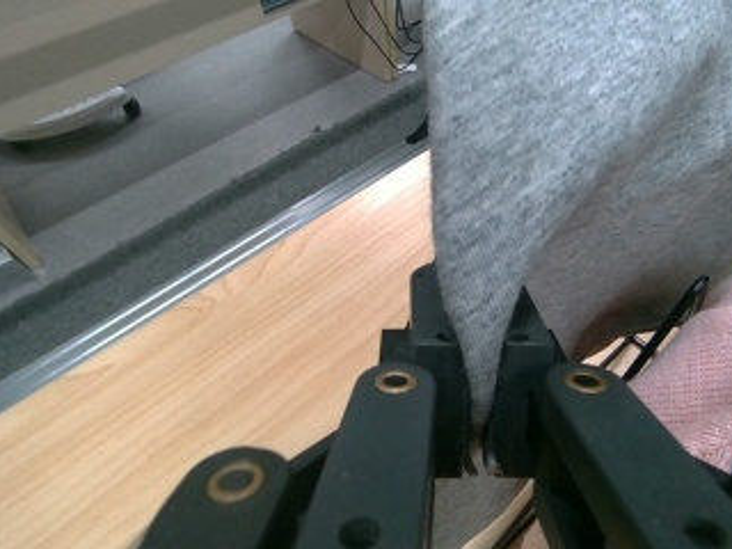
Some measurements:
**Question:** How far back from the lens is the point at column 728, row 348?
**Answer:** roughly 5 inches

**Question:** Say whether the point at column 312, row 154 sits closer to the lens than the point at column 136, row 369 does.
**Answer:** no

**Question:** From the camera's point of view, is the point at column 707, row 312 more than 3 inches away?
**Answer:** yes

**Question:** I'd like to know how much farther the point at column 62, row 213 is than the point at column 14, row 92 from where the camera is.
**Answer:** roughly 13 inches

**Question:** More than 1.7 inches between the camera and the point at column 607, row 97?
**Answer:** yes

